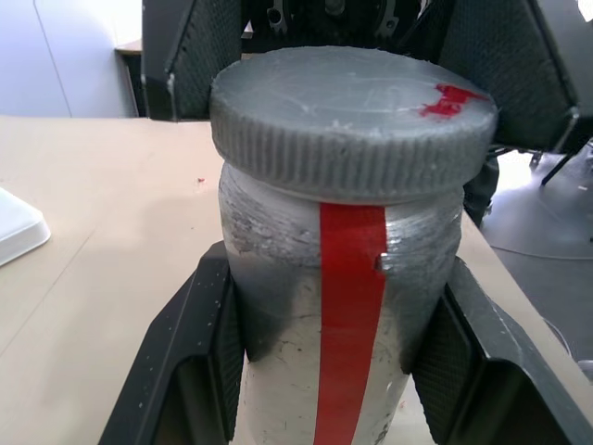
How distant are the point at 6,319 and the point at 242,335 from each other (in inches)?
10.26

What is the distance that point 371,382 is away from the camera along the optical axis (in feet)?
0.235

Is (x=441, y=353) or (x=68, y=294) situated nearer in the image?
(x=441, y=353)

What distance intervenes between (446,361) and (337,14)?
0.098 m

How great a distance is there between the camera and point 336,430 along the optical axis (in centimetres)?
8.0

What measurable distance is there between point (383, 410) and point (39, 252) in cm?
33.3

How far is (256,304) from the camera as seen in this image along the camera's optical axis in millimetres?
67

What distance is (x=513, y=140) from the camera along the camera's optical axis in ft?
0.198

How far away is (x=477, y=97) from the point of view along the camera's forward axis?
6.2 cm

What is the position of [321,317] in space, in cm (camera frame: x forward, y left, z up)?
(6.1, -0.3, -1.6)

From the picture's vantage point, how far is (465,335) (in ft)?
0.201

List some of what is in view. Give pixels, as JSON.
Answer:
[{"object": "grey ribbed lid", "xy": [352, 111]}]

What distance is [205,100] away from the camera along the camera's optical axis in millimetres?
60

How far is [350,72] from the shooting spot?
67 millimetres

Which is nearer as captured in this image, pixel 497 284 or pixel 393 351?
pixel 393 351

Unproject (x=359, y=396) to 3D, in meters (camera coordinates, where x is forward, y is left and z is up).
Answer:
(0.073, -0.012, -0.035)
